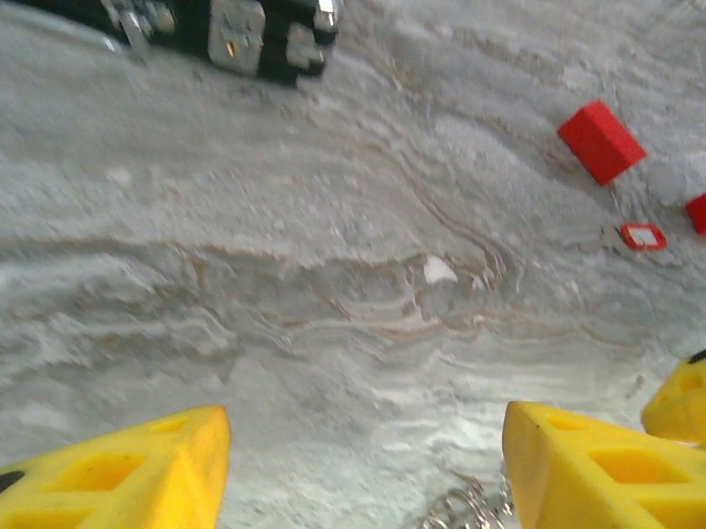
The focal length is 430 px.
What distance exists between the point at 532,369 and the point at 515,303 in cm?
4.1

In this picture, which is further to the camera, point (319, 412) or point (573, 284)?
point (573, 284)

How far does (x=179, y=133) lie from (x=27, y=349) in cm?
13.1

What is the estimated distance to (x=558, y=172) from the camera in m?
0.34

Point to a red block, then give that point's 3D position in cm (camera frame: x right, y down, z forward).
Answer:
[601, 142], at (19.1, -9.6, 33.6)

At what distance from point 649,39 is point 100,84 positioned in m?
0.58

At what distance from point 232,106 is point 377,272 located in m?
0.13

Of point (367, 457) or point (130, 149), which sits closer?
point (367, 457)

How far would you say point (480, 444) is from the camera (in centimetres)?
22.1

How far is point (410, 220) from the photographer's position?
268mm

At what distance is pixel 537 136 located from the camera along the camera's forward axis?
0.35 m

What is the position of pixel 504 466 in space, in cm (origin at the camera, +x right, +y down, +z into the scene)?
(7.5, 10.3, 22.0)

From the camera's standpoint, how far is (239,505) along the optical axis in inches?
6.90

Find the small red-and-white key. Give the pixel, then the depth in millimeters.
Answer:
[642,234], 337 millimeters

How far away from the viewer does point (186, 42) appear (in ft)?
0.80

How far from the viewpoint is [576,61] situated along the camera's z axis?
1.393ft

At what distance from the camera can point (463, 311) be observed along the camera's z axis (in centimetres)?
25.3

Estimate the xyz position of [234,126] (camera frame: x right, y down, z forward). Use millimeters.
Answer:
(-73, -82, 254)
